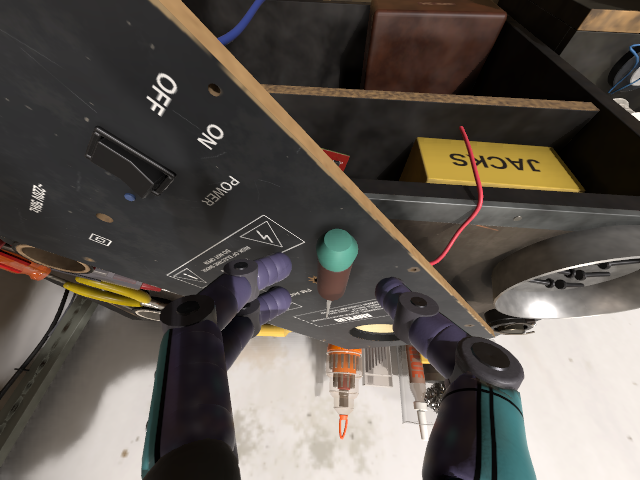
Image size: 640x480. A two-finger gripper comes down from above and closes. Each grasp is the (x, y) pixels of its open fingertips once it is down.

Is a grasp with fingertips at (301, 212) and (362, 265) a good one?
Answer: No

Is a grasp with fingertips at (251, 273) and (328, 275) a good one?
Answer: No

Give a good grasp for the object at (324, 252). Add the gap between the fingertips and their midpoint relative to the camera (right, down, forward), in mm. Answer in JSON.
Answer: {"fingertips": [[293, 256], [373, 261]], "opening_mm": 35, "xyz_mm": [6, 8, 106]}

